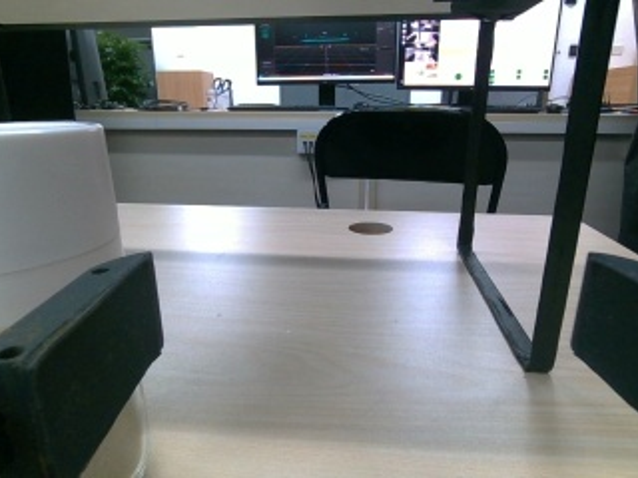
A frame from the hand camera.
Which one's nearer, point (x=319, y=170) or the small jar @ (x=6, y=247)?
small jar @ (x=6, y=247)
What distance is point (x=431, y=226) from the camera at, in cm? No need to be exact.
53
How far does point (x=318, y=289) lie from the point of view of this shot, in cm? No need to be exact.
34
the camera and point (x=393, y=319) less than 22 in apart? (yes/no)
yes
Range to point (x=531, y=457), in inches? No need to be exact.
8
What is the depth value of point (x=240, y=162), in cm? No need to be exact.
165
